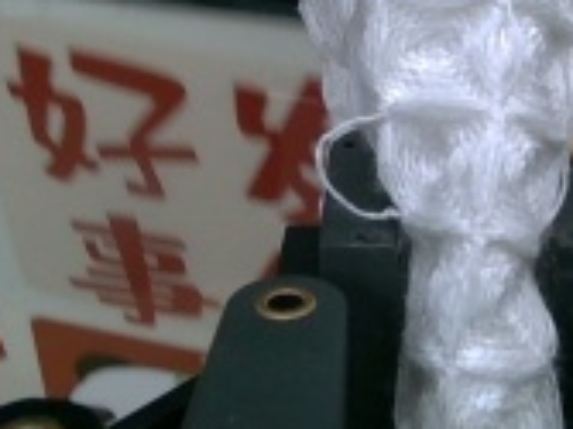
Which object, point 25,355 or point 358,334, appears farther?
point 25,355

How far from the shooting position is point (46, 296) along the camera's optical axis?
0.25m

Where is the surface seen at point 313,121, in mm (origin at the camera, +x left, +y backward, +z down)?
(-7, -168, -21)

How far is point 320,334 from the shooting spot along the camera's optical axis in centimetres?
6.9

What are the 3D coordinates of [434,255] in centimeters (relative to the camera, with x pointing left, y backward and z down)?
(-1.6, -7.9, 0.4)

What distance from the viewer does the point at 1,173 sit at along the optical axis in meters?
0.21

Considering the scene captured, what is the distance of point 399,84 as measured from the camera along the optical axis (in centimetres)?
7.7

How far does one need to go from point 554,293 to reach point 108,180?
146 millimetres

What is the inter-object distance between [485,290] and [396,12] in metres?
0.03

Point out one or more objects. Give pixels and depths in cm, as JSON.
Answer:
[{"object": "board", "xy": [1, 183], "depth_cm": 21.7}, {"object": "bunched cloth", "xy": [464, 80], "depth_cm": 7.5}]

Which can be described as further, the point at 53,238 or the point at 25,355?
the point at 25,355

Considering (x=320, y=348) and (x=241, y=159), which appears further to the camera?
(x=241, y=159)

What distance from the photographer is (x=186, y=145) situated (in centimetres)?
18.6

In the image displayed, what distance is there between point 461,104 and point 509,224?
0.044 ft

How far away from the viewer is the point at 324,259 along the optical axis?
3.15 inches

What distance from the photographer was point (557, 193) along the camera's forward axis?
0.259 ft

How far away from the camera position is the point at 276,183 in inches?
7.27
